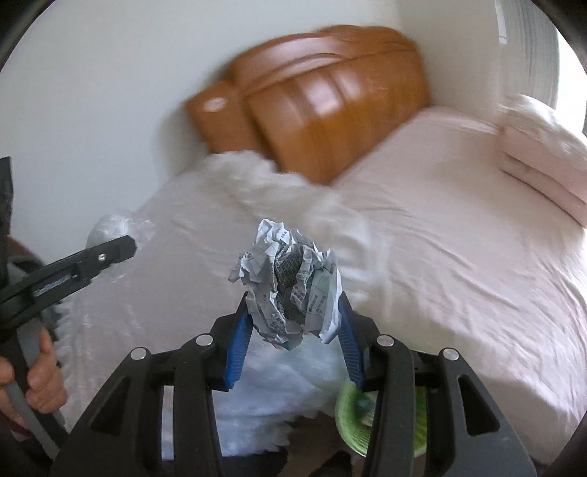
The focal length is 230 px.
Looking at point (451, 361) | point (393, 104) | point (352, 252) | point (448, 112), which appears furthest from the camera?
point (448, 112)

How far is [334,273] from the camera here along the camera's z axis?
0.351ft

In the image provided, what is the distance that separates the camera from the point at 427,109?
1091mm

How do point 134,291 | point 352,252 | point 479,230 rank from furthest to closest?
point 479,230 > point 134,291 > point 352,252

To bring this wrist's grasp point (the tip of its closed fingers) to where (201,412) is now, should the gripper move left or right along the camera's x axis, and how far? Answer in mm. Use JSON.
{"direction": "left", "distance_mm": 26}

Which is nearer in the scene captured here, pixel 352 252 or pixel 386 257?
pixel 352 252

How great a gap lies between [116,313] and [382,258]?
0.661 metres

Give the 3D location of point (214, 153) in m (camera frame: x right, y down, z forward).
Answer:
(-0.223, -0.251, 0.581)

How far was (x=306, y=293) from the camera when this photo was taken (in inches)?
4.26

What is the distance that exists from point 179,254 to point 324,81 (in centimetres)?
72.6

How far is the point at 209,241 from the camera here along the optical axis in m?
0.355

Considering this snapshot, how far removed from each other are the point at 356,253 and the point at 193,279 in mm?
238

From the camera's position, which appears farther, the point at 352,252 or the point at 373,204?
the point at 373,204

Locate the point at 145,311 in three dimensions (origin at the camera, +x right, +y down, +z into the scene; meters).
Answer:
(-0.242, 0.115, 0.303)

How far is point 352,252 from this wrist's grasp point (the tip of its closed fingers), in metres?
0.172

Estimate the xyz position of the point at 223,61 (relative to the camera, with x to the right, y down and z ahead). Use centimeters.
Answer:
(-21.8, -56.7, 52.1)

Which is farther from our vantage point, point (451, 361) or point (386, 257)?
point (386, 257)

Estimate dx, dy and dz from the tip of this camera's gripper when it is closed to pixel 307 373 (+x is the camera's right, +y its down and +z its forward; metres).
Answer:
(0.026, 0.214, 0.251)

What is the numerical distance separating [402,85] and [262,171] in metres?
1.049

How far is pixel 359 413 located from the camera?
0.513m

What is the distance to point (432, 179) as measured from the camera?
736 mm

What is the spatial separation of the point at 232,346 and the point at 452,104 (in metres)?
1.771

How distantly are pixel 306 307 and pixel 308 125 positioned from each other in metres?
0.692

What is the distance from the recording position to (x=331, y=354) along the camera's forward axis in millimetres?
396

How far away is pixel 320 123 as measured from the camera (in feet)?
2.253

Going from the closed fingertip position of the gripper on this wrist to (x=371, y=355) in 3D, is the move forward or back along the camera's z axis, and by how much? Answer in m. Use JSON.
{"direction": "back", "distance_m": 0.056}

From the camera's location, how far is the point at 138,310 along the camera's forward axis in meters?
0.309
